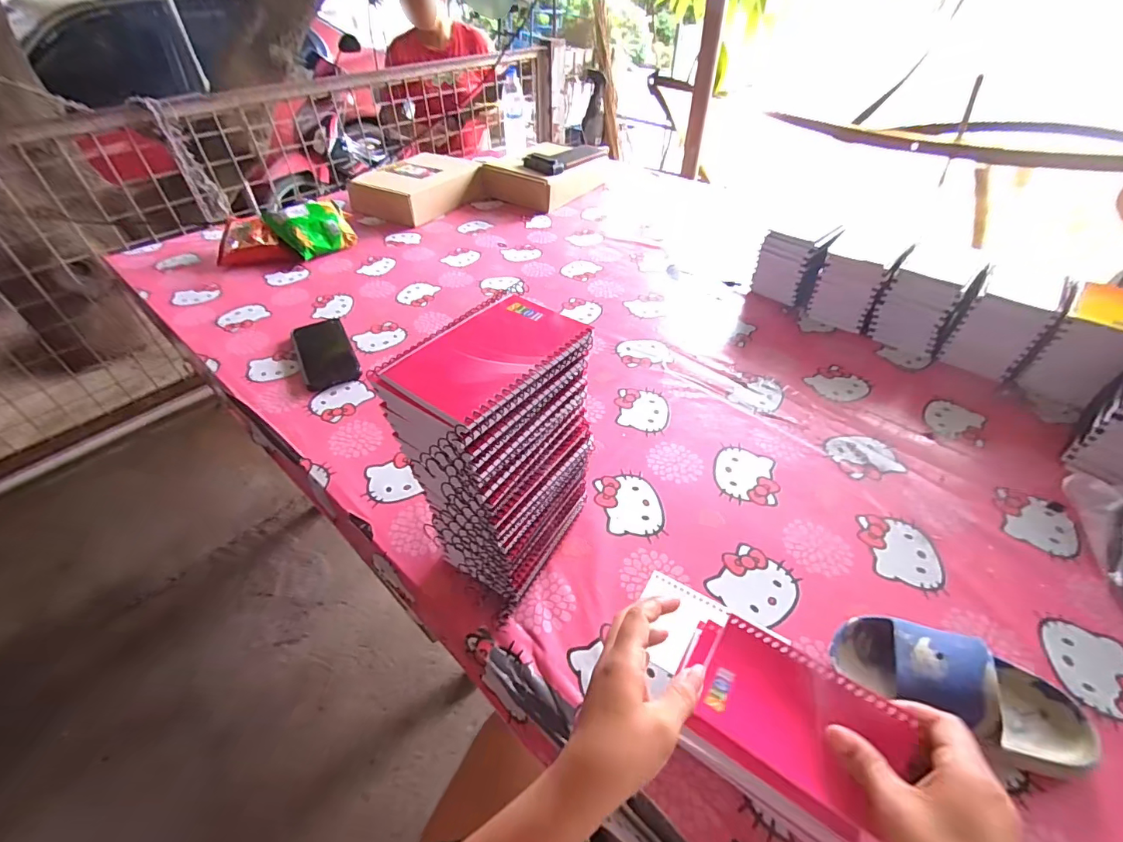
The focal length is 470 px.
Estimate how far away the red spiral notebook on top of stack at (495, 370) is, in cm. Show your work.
Edge pixels: (374, 382), (589, 328)
Real size parallel to the image plane ≈ 15.5 cm
Apparent size = √((589 − 374)² + (382 − 328)²) = 222 px
Depth = focal length × real size / apparent size = 470 × 15.5 / 222 = 32.8 cm
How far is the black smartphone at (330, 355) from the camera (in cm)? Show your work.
Edge pixels: (314, 322), (335, 386)
Real size parallel to the image plane ≈ 10.2 cm
Apparent size = √((335 − 314)² + (386 − 322)²) = 67 px
Depth = focal length × real size / apparent size = 470 × 10.2 / 67 = 71.6 cm
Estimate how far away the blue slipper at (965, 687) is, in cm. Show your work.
Edge pixels: (845, 622), (1100, 759)
Real size parallel to the image plane ≈ 22.3 cm
Apparent size = √((1100 − 845)² + (759 − 622)²) = 289 px
Depth = focal length × real size / apparent size = 470 × 22.3 / 289 = 36.3 cm
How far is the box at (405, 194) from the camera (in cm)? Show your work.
Edge pixels: (351, 210), (479, 165)
Real size parallel to the image plane ≈ 33.1 cm
Apparent size = √((479 − 351)² + (210 − 165)²) = 136 px
Depth = focal length × real size / apparent size = 470 × 33.1 / 136 = 114.4 cm
